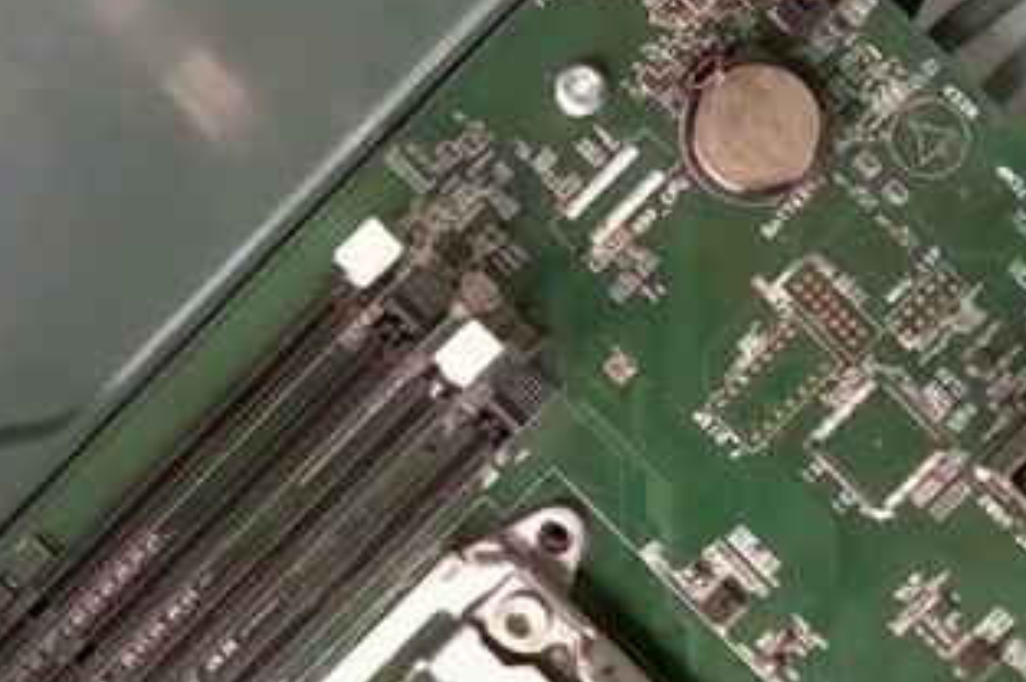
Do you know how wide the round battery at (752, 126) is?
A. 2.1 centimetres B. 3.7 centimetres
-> A.
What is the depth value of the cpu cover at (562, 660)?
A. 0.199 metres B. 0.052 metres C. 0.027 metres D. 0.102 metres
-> A.
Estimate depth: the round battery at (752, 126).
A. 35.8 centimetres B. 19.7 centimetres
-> B.
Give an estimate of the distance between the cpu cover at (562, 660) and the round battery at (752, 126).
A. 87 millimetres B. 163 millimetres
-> A.
